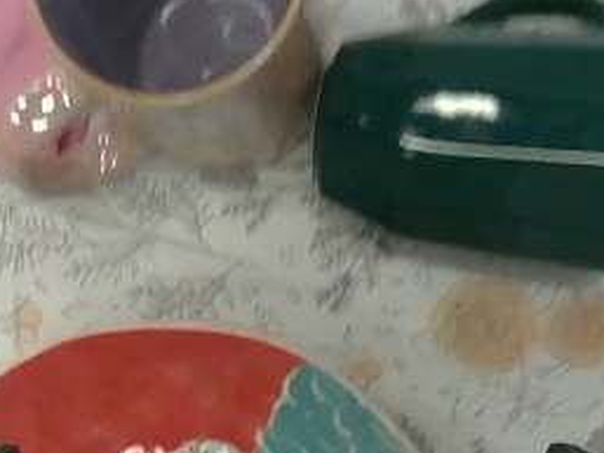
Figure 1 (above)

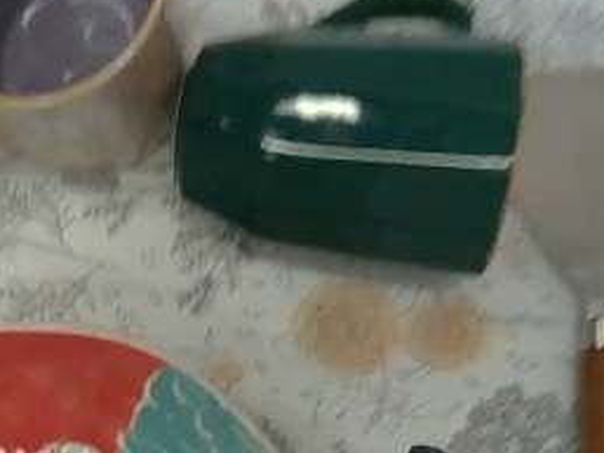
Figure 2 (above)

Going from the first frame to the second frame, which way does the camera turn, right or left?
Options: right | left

right

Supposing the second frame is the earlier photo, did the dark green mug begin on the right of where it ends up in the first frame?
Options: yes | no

no

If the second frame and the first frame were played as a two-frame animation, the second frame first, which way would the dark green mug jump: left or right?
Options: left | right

right

